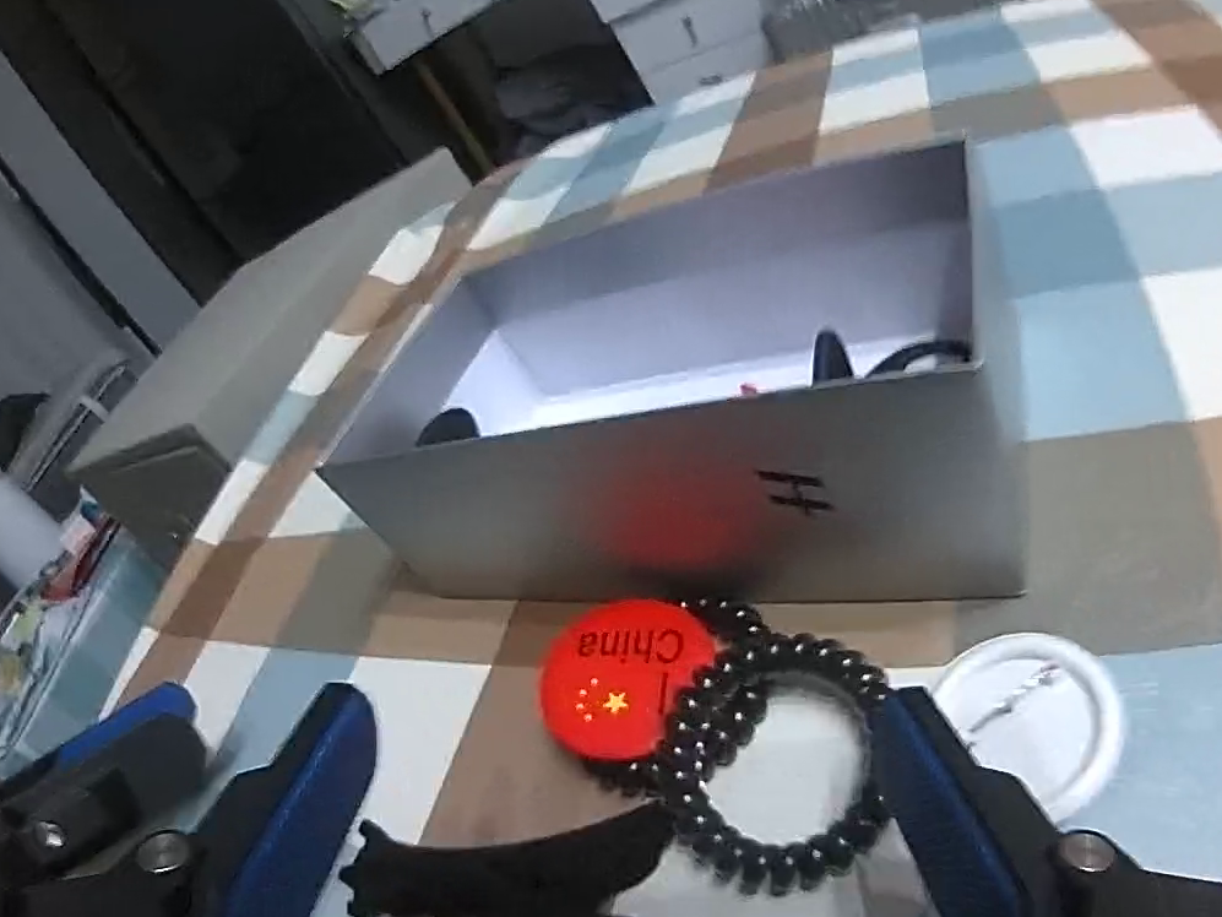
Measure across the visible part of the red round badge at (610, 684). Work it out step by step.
Physical size ≈ 4.3 cm
Edges: (566, 752), (665, 601)
Apparent size = √((665 − 566)² + (752 − 601)²) = 181 px
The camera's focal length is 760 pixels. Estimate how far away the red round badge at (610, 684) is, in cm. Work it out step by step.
Distance from the camera = focal length × physical size ÷ apparent size = 760 × 4.3 ÷ 181 = 18.1 cm
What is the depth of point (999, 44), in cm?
35.8
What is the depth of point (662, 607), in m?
0.182
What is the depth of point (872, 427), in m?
0.127
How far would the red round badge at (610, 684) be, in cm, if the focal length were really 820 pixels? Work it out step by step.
Distance from the camera = focal length × physical size ÷ apparent size = 820 × 4.3 ÷ 181 = 19.5 cm
